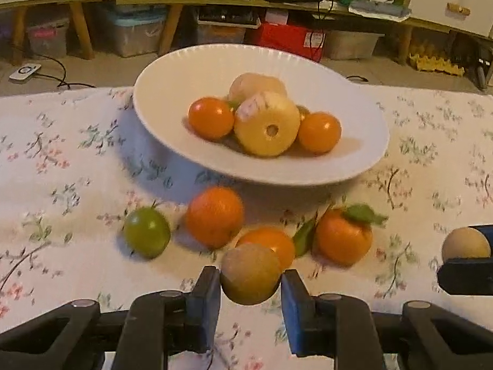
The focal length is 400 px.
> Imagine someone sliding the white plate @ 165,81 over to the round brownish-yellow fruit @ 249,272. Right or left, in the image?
Right
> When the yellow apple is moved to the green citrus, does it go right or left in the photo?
Left
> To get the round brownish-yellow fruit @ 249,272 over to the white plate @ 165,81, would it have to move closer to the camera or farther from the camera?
Farther
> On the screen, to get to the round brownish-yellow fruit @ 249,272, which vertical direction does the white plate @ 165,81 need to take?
Down
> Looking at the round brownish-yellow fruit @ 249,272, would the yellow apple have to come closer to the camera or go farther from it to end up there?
Closer
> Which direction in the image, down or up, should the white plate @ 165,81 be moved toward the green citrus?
Down
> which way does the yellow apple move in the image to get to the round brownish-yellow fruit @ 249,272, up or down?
Down
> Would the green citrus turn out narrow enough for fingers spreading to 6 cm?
Yes
